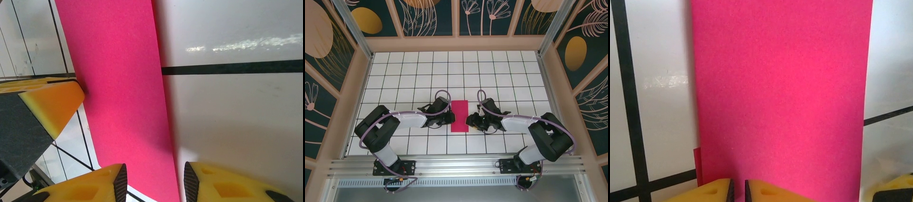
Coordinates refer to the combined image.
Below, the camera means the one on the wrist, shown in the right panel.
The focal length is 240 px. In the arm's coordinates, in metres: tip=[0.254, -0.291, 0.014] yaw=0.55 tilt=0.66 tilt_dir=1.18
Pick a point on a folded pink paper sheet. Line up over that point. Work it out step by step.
Folded pink paper sheet: pixel (779, 60)
Going straight down, the gripper lands at: (733, 185)
Offset right in the picture ≈ 0.023 m
Offset up in the picture ≈ 0.051 m
Picture right, in the arm's axes = (cos(yaw), sin(yaw)) = (cos(0.55), sin(0.55)) = (0.853, 0.523)
Picture up, in the arm's axes = (-sin(yaw), cos(yaw)) = (-0.523, 0.853)
Move = offset right * picture right + offset up * picture up = 0.023 * (0.853, 0.523) + 0.051 * (-0.523, 0.853) = (-0.007, 0.056) m
Target = tip + move = (0.254, -0.291) + (-0.007, 0.056) = (0.247, -0.235) m
Length of the move = sqrt((-0.007)^2 + 0.056^2) = 0.056 m
Already lined up (within 0.02 m)? 0.056 >= 0.02, so no
